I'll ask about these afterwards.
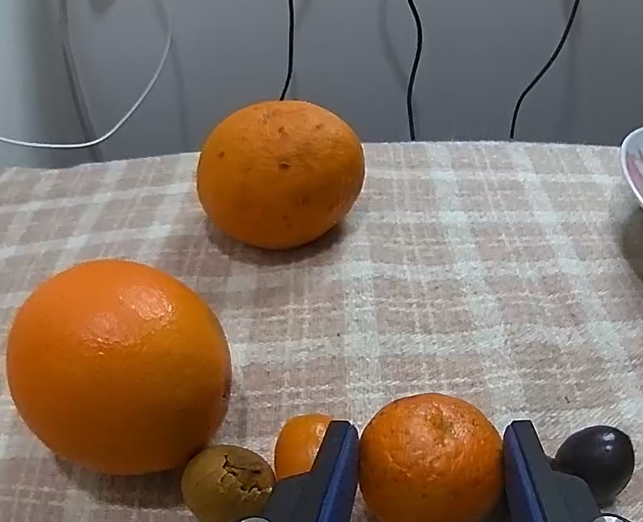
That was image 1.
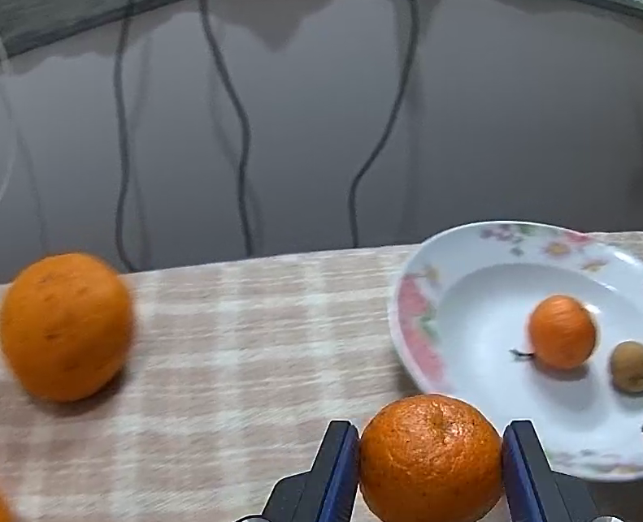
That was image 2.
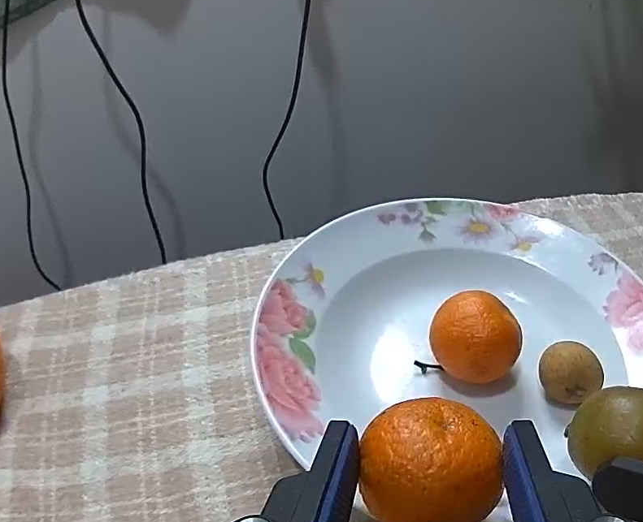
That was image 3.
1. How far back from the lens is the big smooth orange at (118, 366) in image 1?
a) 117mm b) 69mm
a)
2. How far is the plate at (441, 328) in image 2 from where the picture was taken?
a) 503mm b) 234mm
b)
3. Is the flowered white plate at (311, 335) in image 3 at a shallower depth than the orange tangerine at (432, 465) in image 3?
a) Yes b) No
b)
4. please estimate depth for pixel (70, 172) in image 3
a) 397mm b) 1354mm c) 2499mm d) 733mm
a)
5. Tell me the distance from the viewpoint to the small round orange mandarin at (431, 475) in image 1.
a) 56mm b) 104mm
b)
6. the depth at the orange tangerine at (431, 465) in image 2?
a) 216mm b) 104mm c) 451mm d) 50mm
b)
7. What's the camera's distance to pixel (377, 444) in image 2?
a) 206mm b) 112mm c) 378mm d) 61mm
b)
